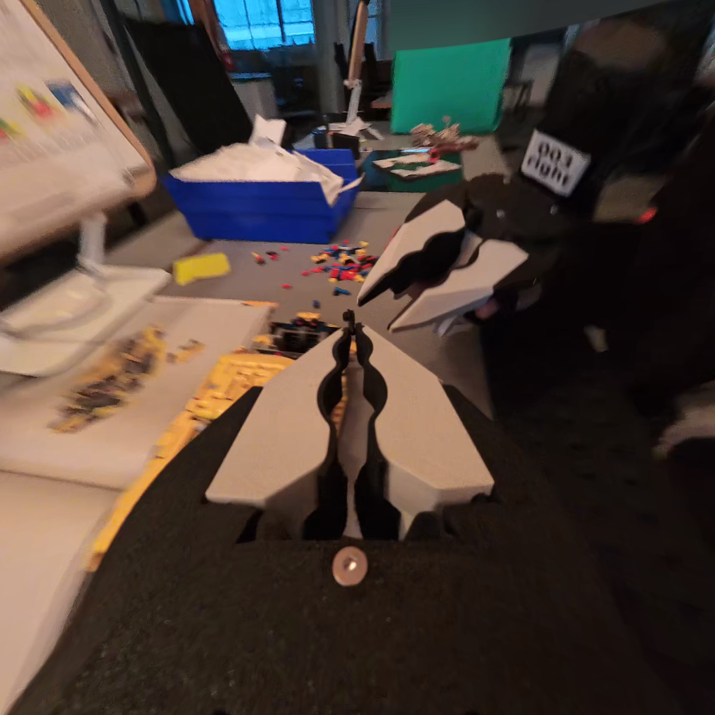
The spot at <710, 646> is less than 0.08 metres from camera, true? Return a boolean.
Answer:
false
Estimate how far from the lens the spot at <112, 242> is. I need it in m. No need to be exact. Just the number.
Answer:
2.1
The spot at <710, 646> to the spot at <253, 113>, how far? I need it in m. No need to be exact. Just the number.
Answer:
5.7
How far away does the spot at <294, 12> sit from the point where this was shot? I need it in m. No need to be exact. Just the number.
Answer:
4.9
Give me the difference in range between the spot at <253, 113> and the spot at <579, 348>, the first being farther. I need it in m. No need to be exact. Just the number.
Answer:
4.0
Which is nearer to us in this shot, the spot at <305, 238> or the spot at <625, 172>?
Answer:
spot at <305, 238>
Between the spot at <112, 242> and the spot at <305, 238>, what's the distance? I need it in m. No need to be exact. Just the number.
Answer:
2.3
